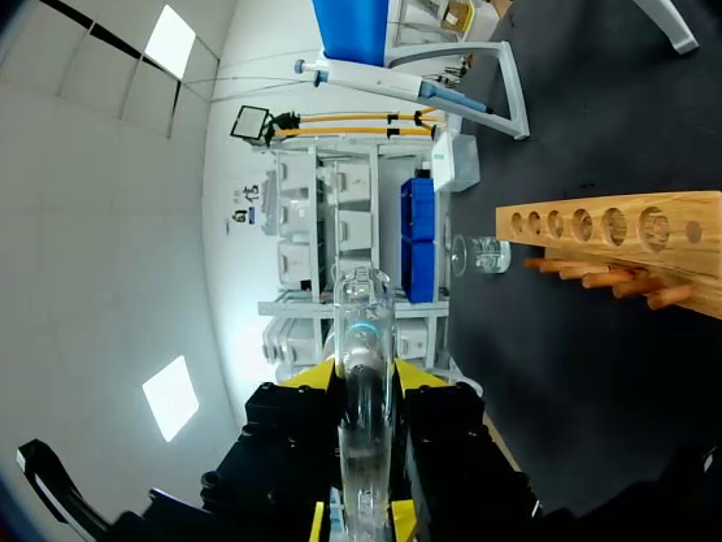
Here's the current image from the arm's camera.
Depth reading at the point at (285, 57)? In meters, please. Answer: 2.10m
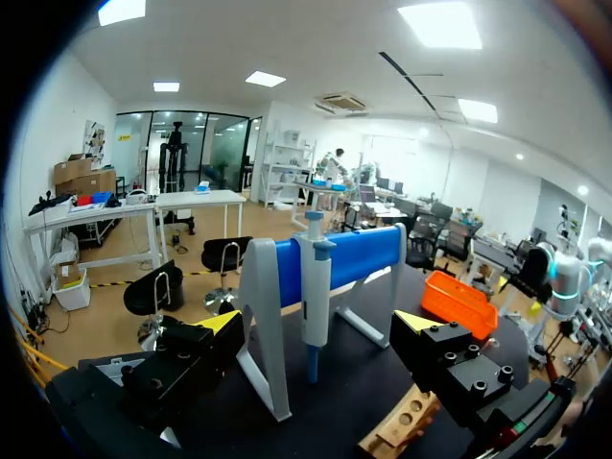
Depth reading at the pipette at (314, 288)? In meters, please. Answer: 0.19m
